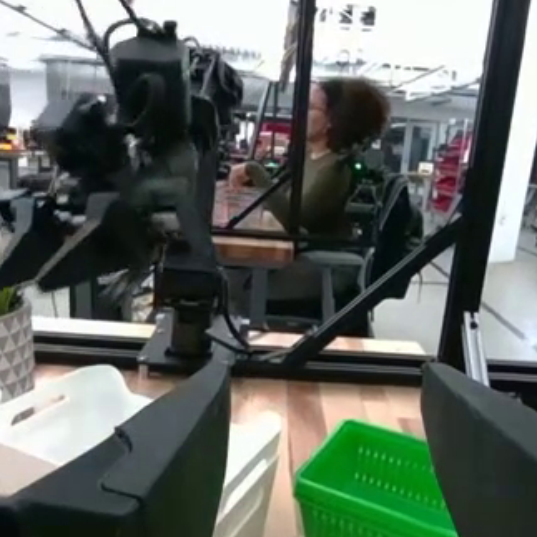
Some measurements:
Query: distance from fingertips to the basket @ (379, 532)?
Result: approx 12 inches
